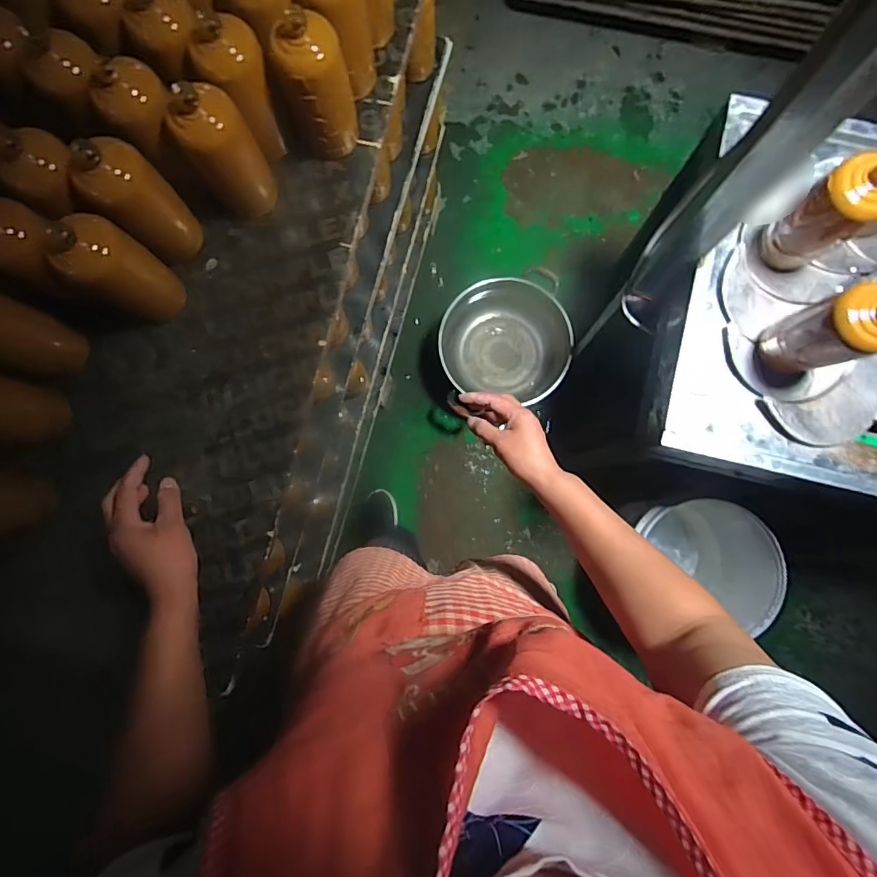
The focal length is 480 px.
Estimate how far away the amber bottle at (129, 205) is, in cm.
61.3
